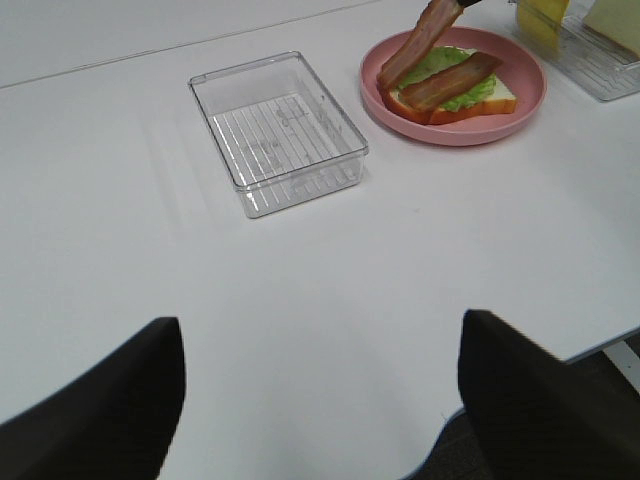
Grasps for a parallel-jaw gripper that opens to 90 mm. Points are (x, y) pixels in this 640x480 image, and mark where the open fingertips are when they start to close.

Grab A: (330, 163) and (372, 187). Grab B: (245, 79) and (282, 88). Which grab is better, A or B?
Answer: A

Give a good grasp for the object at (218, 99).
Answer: [[306, 122], [354, 114]]

